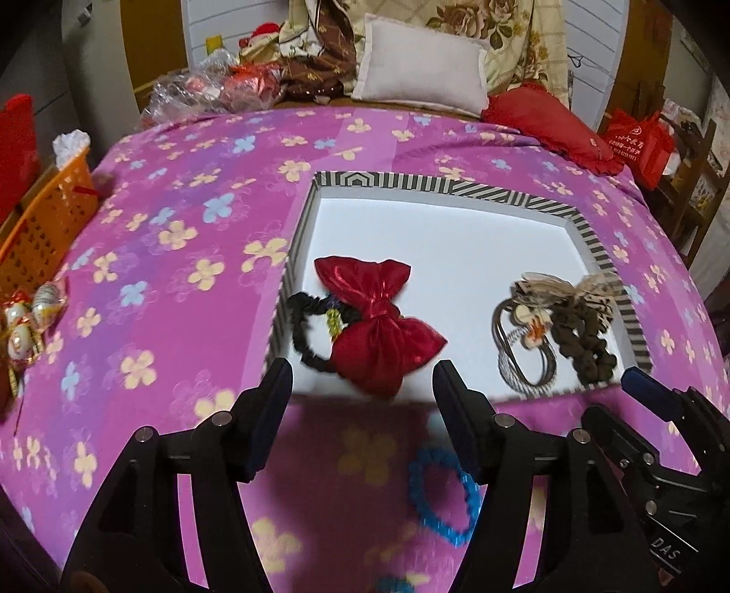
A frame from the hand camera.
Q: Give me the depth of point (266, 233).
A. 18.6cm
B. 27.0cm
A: B
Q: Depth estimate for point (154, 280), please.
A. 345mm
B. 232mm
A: B
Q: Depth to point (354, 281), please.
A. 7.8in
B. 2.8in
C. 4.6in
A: A
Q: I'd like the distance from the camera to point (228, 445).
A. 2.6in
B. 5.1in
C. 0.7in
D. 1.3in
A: A
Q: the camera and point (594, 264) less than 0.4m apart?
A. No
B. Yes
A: B
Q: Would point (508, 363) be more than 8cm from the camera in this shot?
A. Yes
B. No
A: A
